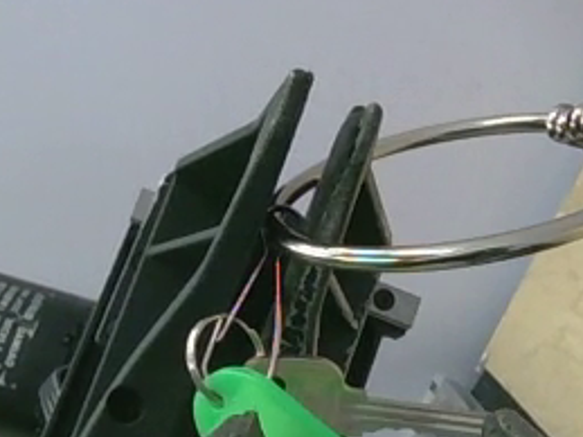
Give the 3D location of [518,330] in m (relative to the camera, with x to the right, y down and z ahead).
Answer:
(0.175, 0.085, 0.664)

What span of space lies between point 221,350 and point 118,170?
51.6 centimetres

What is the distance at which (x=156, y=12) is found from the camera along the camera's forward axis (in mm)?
658

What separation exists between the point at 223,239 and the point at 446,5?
0.546 meters

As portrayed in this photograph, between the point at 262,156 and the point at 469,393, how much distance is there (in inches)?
23.91

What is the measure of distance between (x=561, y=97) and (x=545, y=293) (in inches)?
6.24

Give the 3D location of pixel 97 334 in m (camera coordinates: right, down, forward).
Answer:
(-0.048, 0.029, 0.224)

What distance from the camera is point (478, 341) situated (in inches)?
28.73

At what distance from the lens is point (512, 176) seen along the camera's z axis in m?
0.703

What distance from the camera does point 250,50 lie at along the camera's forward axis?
26.31 inches

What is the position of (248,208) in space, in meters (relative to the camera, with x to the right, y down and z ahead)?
(-0.008, -0.001, 0.164)

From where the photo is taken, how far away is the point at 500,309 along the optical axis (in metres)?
0.726

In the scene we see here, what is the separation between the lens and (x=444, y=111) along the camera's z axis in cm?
68.9

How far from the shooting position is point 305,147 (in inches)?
27.01

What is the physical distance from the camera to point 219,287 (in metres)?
0.173

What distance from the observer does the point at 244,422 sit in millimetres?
136

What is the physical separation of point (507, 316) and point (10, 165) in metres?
0.392
